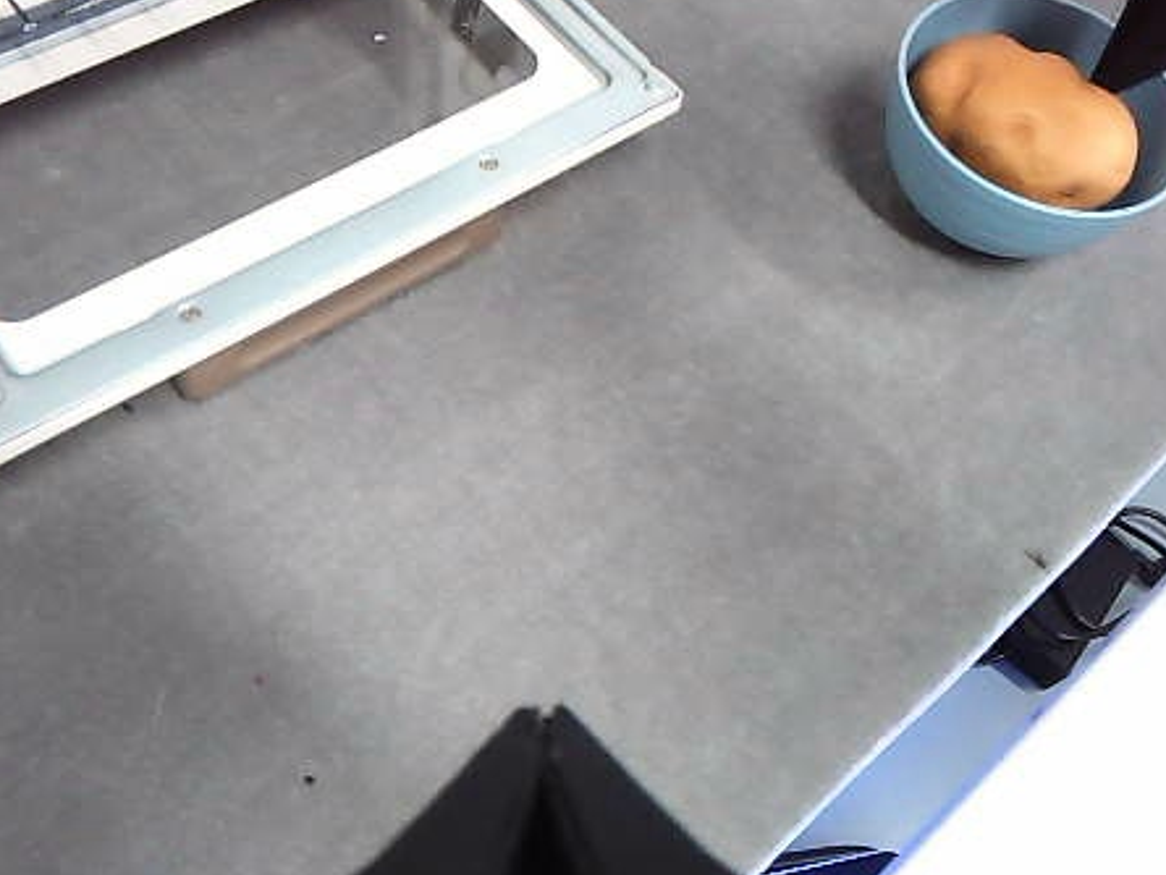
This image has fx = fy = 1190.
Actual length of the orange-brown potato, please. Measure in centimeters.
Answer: 9.0 centimetres
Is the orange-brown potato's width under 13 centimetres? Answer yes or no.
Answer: Yes
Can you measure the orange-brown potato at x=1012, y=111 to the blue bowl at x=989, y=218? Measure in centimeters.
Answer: 4.2 centimetres
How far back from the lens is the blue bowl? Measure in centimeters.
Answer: 45.6 centimetres
